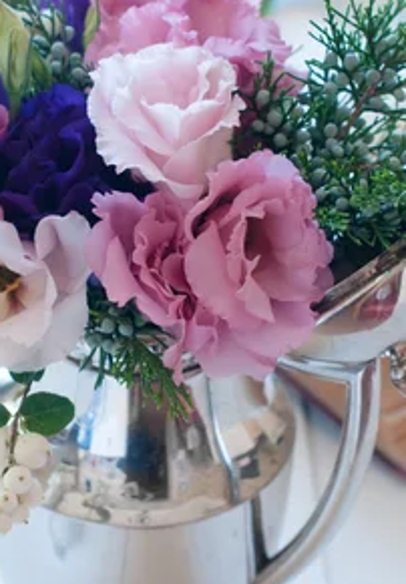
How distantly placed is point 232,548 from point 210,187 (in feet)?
0.76

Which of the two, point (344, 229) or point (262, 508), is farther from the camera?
point (262, 508)

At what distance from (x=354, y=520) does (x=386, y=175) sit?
1.14 ft

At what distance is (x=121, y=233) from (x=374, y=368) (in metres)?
0.16

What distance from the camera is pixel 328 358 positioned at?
637 mm

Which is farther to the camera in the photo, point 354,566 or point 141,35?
point 354,566

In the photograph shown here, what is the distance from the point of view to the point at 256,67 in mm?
621

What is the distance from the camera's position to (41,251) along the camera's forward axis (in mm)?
573

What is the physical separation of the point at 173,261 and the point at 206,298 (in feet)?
0.06

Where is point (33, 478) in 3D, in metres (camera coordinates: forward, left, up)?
(0.60, 0.07, -0.07)

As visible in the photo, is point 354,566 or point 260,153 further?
point 354,566

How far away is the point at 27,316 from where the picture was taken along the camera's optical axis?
564 mm

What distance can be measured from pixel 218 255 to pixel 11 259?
77mm

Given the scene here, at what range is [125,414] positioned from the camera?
27.0 inches

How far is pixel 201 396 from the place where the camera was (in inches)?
27.5

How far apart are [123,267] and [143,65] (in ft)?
0.25

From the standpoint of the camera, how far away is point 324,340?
0.62 m

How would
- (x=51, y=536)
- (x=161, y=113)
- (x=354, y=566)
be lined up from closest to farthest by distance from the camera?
(x=161, y=113), (x=51, y=536), (x=354, y=566)

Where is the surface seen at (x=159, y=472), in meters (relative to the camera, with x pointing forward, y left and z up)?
(0.69, 0.02, -0.08)

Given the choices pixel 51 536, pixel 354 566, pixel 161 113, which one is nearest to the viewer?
pixel 161 113

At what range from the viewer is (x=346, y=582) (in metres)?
0.84

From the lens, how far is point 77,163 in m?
0.59

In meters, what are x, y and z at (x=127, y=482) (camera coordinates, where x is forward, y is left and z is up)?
(0.69, 0.03, -0.09)
